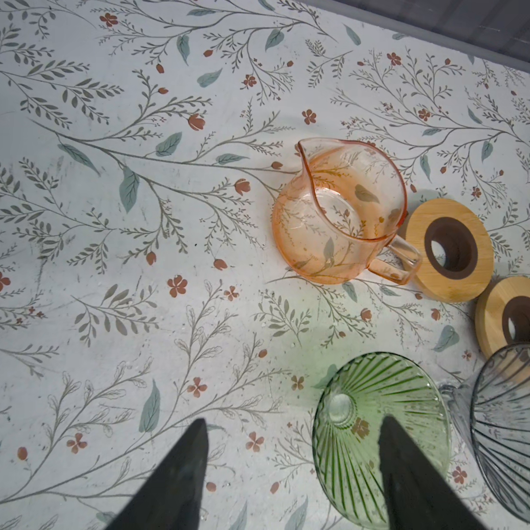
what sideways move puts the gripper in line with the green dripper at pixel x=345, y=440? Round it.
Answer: Something like 4 centimetres right.
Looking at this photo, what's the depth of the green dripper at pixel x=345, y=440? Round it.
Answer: The depth is 24 centimetres.
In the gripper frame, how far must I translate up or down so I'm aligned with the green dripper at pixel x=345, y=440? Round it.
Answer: About 13 centimetres down.
